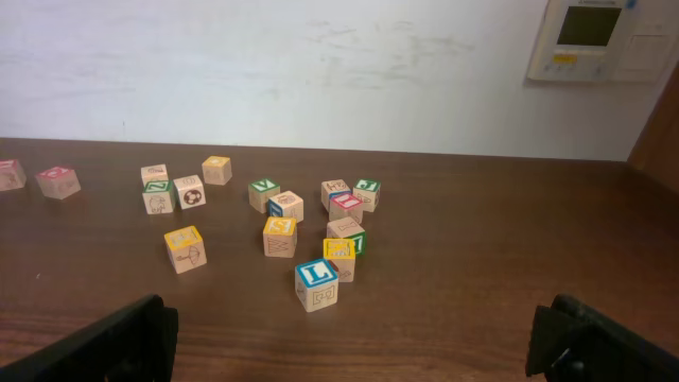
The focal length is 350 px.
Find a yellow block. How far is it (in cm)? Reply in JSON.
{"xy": [337, 247], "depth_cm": 33.8}
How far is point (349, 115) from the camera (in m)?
0.60
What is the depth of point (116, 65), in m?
0.55
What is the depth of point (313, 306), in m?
0.30
